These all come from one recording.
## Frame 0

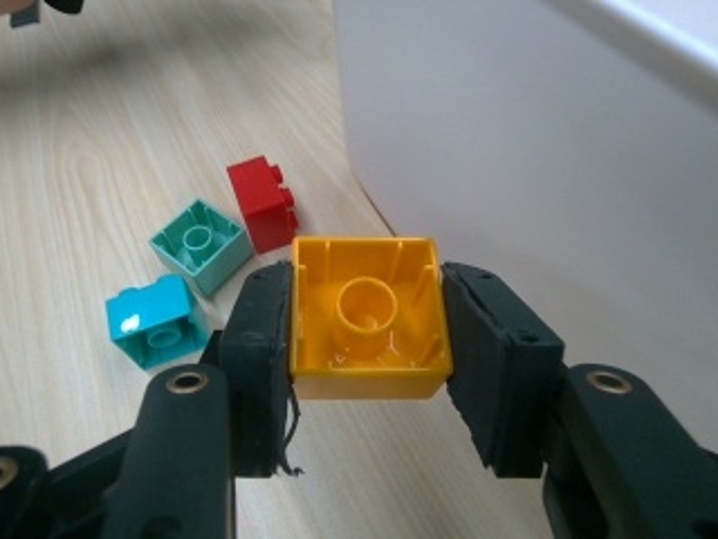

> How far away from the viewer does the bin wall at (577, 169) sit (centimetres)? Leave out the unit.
9.8
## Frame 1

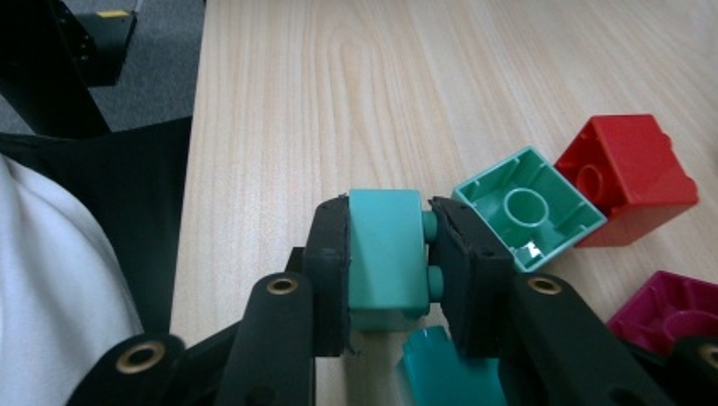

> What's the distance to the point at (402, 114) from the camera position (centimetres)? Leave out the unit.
15.4
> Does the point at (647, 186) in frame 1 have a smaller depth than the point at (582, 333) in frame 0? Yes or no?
Yes.
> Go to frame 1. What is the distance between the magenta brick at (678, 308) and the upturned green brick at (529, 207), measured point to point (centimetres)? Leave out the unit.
4.8
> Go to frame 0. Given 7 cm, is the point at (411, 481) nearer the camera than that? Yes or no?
No.
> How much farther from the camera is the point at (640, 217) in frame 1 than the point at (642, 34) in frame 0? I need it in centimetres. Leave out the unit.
3.2
